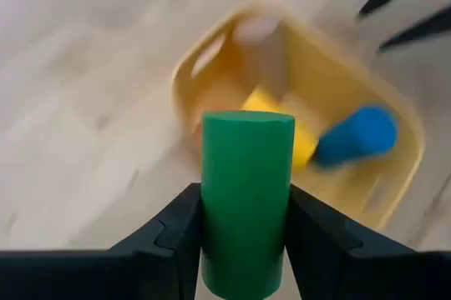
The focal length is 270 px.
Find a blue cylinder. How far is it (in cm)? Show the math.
Pixel: (361, 138)
Endpoints: (348, 117), (359, 158)
Size in the image = sqrt((359 - 348)^2 + (158 - 117)^2) = 42 px
True size: about 2.7 cm
Distance = focal length * true size / size in the image = 270 * 2.7 / 42 = 17.4 cm
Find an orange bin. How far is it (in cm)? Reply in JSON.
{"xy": [333, 87], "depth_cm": 19.5}
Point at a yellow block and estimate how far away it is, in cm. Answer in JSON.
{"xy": [259, 102], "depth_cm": 19.4}
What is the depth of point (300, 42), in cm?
18.6
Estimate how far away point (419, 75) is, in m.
0.259
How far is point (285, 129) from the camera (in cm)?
7.9
